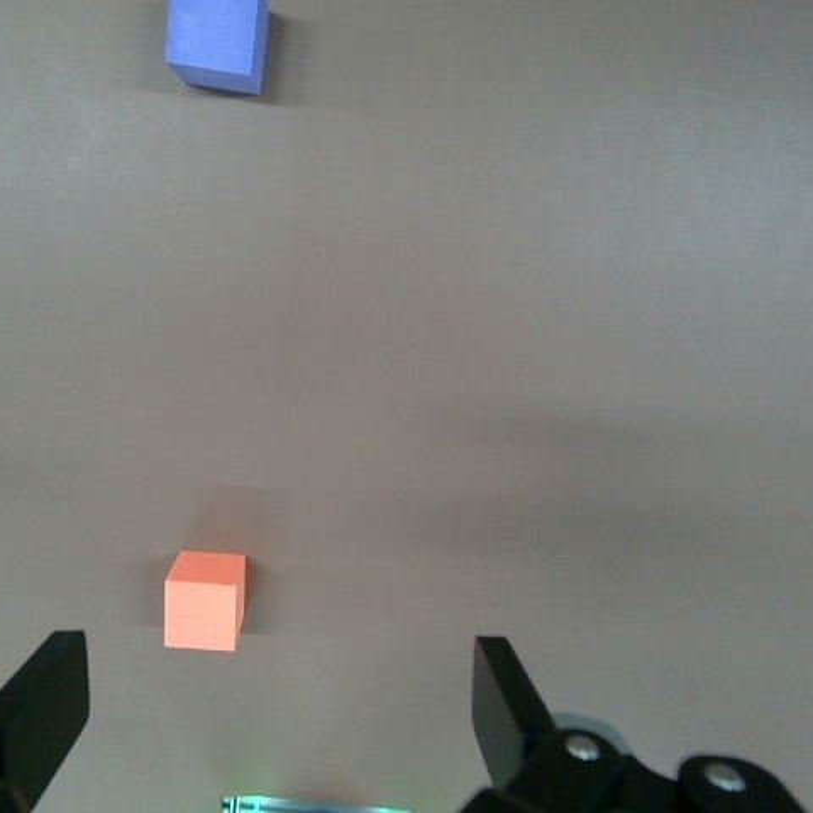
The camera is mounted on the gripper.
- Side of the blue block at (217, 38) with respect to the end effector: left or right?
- Pretty sure it's left.
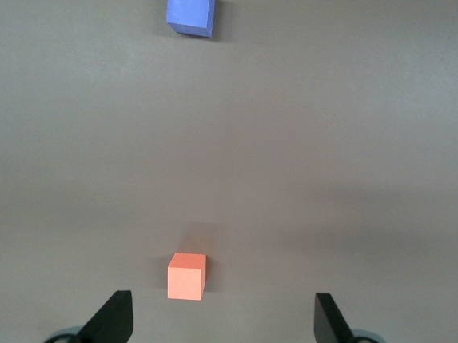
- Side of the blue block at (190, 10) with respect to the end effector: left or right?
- Pretty sure it's left.
